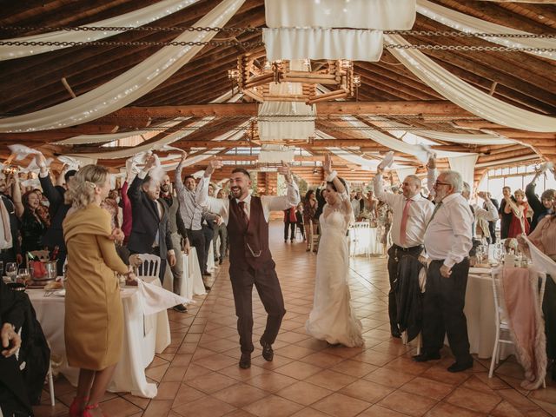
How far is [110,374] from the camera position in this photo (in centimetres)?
269

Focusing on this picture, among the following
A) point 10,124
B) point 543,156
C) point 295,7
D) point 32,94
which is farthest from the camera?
point 543,156

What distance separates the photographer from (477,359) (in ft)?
12.9

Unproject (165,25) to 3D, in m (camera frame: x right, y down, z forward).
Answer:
(-1.46, -2.38, 6.25)

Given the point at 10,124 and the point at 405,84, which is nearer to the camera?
the point at 10,124

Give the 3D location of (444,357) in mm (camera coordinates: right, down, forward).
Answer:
(1374, 1230, 3969)

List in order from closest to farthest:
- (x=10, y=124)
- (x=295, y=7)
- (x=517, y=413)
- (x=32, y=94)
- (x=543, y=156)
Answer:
(x=517, y=413) → (x=295, y=7) → (x=10, y=124) → (x=32, y=94) → (x=543, y=156)

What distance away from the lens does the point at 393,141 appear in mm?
10070

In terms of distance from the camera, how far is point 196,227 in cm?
652

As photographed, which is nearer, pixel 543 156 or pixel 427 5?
pixel 427 5

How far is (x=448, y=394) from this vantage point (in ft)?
10.5

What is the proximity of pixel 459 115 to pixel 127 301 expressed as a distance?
7.39 m

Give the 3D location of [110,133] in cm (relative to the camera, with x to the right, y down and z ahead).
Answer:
(-306, -138, 880)

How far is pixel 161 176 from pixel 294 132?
13.1ft

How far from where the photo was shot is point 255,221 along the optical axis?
3.65 metres

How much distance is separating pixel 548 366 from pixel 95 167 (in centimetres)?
347

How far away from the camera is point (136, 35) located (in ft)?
20.0

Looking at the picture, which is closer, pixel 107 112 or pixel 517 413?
pixel 517 413

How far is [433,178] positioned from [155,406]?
3101 mm

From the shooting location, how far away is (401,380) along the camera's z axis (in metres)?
3.44

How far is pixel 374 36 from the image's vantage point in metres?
3.69

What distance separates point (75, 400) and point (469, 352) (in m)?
2.86

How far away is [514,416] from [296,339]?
6.43 feet
